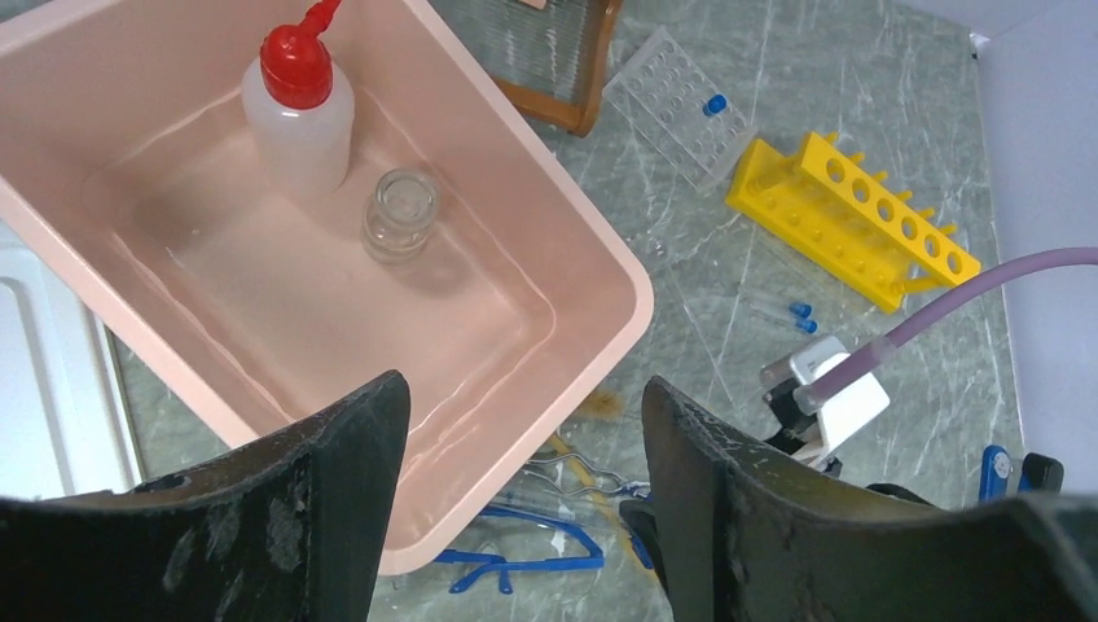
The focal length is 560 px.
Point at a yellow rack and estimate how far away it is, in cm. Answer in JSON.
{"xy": [821, 204], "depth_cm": 50.9}
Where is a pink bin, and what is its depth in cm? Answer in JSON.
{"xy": [227, 275], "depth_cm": 37.0}
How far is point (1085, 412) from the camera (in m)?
0.66
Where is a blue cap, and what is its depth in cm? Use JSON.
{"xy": [719, 103], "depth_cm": 44.3}
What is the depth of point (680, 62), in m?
0.52
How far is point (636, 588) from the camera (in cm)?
45.0
